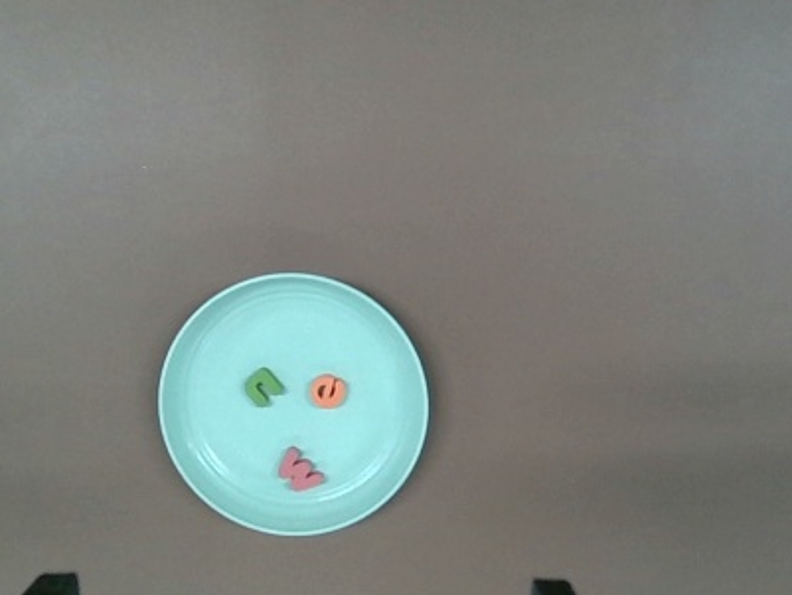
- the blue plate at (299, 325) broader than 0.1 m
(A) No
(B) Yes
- B
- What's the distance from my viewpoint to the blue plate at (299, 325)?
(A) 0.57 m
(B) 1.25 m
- A
